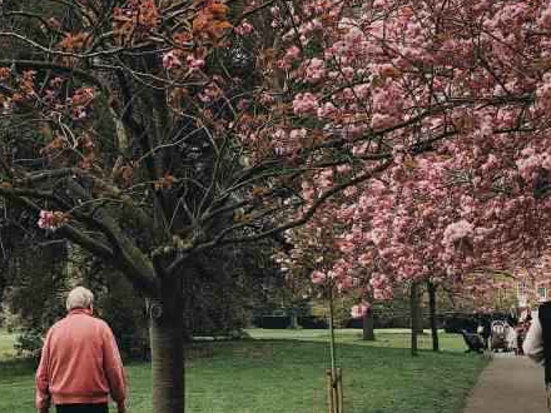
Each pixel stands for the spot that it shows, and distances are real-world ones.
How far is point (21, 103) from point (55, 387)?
99.1 inches

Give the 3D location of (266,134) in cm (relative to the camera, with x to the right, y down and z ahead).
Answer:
(-7, -52, 698)

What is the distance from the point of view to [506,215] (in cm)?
1098

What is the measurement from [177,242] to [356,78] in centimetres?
275

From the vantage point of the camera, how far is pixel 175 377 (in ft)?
21.5

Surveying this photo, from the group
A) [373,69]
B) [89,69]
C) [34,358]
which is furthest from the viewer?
[34,358]

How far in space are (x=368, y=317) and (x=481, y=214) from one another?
126ft

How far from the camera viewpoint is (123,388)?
7978mm

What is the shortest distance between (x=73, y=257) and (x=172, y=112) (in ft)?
61.5

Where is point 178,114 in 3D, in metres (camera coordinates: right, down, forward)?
(-0.71, -0.67, 6.93)

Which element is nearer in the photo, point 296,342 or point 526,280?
point 526,280

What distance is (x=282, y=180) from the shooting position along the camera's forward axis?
6.74 metres

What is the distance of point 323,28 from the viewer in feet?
24.5

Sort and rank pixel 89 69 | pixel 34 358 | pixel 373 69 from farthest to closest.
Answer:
pixel 34 358 > pixel 373 69 > pixel 89 69

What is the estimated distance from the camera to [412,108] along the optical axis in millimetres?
7011

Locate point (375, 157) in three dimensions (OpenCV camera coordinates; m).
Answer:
(0.62, -0.31, 6.06)

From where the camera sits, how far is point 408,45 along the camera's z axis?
9.42 metres

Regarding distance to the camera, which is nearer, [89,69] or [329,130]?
[89,69]

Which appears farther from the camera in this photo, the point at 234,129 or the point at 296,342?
the point at 296,342

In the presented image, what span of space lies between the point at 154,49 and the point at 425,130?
4675mm

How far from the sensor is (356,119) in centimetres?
674

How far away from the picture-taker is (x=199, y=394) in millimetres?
18241

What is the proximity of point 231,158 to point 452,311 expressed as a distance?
45.1 meters
